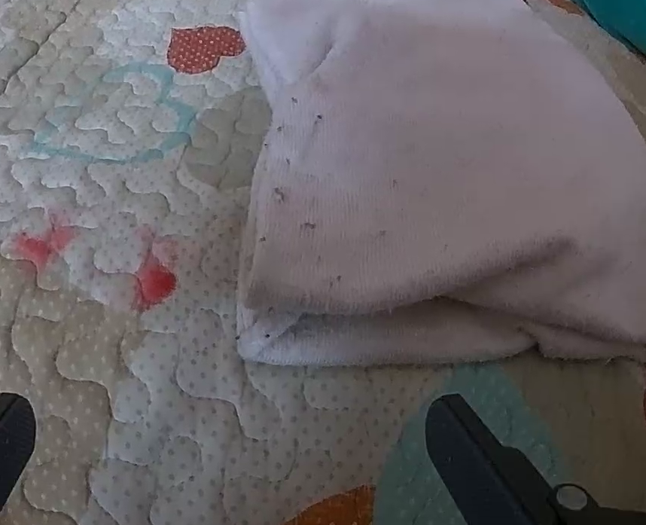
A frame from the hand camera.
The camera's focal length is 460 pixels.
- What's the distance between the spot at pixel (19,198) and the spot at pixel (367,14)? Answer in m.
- That's roughly 0.199 m.
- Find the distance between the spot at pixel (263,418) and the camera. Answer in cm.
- 14.6 cm or so.
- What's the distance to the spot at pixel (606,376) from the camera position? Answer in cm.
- I'd say 17.2 cm.
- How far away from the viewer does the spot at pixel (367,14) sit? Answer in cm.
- Its depth is about 21.9 cm.
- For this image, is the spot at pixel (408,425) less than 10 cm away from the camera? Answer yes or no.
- no
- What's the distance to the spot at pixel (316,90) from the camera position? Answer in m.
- Roughly 0.174 m.
